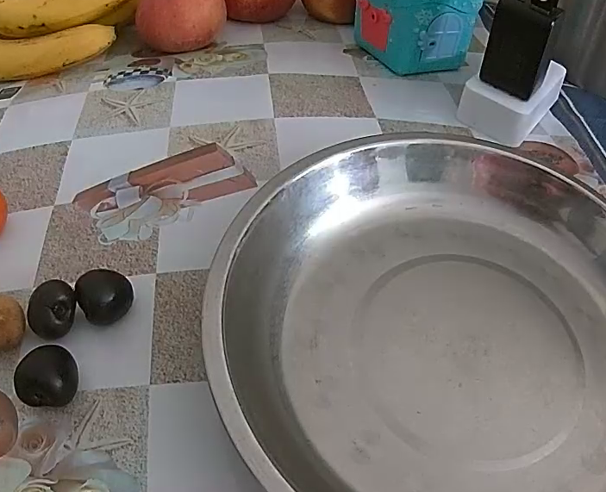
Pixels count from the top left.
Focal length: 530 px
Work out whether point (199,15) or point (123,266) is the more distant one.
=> Point (199,15).
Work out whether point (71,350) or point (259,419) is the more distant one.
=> Point (71,350).
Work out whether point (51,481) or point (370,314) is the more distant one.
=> Point (370,314).
